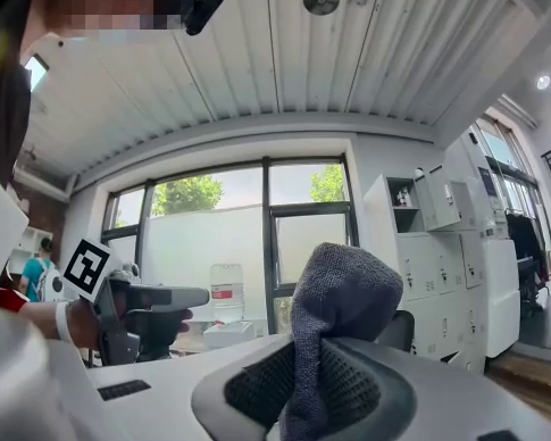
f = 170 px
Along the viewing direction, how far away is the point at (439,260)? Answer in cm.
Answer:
87.6
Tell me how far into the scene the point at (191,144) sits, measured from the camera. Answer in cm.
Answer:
206.2
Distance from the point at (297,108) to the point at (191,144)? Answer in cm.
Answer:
132.2
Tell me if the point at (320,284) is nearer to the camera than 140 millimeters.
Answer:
yes
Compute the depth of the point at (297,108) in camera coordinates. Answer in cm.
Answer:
189.1
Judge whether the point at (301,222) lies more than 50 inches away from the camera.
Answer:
yes
